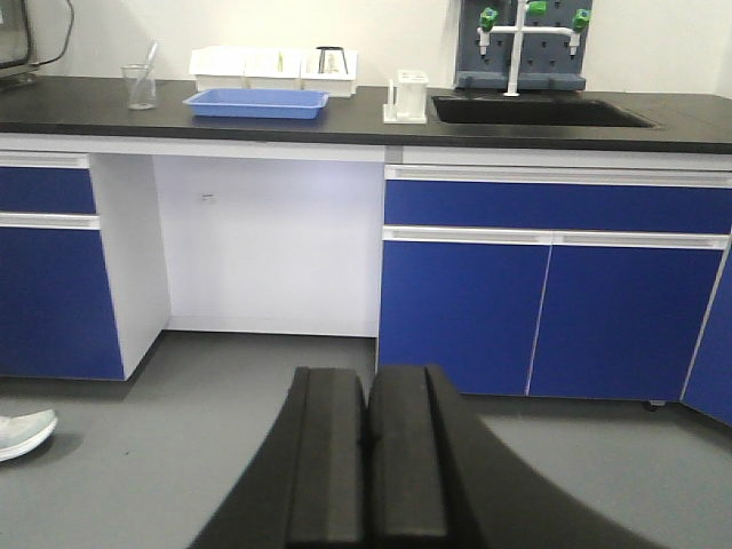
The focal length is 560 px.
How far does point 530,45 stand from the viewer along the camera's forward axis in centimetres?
176.7

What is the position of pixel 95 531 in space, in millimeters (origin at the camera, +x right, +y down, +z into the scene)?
(-554, 561, 1178)

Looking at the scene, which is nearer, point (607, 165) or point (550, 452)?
point (607, 165)

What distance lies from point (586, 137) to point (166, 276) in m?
1.264

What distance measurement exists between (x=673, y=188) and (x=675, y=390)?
21.30 inches

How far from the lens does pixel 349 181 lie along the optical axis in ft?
5.366

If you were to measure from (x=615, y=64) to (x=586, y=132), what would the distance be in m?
0.718

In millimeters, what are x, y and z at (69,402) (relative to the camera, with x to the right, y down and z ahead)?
(-804, 390, 1557)

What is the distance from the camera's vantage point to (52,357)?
1490mm

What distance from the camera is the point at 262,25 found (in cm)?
181.8

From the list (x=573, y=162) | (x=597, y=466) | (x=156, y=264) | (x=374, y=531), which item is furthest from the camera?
(x=156, y=264)

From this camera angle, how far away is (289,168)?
163.0 cm

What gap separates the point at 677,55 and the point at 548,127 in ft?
2.706

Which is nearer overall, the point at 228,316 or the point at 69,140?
the point at 69,140

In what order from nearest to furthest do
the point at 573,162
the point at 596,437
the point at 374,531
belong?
the point at 374,531 < the point at 573,162 < the point at 596,437

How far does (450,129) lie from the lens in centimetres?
125.3

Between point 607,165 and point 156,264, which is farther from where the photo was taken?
point 156,264

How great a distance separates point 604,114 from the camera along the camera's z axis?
1591mm

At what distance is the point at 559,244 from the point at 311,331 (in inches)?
33.89

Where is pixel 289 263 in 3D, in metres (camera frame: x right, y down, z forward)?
(-0.231, 0.015, 1.747)

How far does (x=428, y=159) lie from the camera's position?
4.059 feet

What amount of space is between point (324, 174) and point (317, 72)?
30.4cm

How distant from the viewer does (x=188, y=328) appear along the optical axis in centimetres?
185.5
